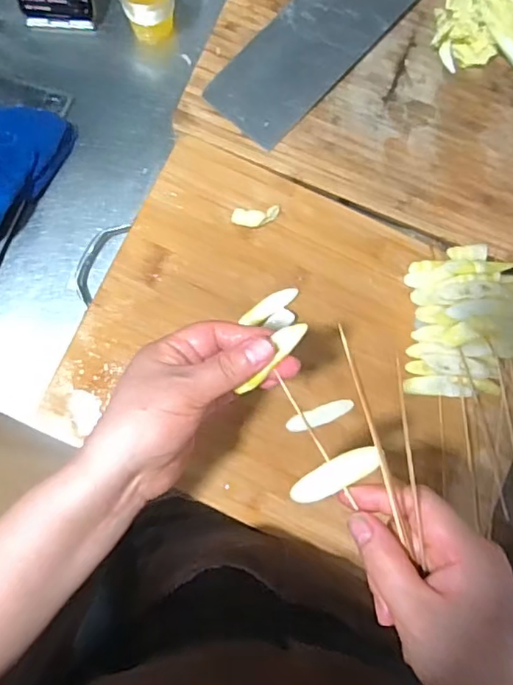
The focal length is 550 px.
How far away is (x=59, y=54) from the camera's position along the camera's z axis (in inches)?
21.14

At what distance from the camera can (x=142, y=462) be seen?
309 mm

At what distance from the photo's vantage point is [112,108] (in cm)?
53.4

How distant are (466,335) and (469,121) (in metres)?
0.217

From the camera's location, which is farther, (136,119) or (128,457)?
(136,119)

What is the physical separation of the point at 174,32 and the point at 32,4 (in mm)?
140

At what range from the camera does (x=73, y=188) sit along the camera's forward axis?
52.0 cm

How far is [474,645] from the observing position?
278 millimetres

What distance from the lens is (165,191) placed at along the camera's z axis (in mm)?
505

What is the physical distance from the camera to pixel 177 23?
54.9 centimetres

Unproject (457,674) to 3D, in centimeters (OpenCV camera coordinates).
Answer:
(9.4, 15.6, 27.9)

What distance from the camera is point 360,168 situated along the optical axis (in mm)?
525

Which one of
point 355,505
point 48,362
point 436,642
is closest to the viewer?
point 436,642

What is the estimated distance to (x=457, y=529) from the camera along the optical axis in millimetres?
294

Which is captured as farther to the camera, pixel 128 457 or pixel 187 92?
pixel 187 92

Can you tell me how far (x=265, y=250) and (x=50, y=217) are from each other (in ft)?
0.688

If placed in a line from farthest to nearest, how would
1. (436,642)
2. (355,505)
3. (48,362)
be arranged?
(48,362) → (355,505) → (436,642)

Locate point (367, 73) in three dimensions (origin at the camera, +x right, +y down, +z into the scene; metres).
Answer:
(0.110, -0.267, 0.539)

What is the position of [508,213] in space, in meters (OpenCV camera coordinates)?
(0.236, -0.122, 0.528)

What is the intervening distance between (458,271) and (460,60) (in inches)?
8.96

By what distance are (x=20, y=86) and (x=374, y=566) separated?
1.743ft

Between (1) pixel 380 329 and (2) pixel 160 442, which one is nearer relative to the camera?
(2) pixel 160 442

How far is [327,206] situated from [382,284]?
8.9 cm
